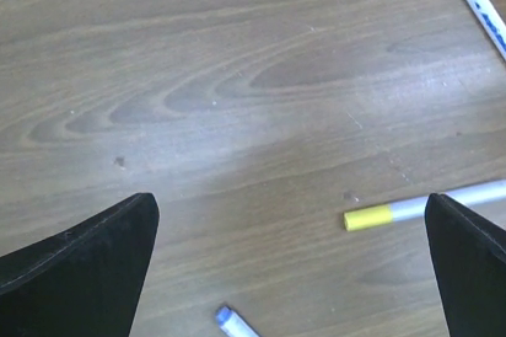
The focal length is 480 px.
How far ahead of the fingertips is the blue-capped white pen at 231,322, measured along the gripper's pointing direction?
1. 6cm
2. 12cm
3. 1cm
4. 3cm
4
How much left-right adjustment before the fingers are lined up with the blue-capped white pen at 231,322?
1. right: 4cm
2. left: 4cm
2
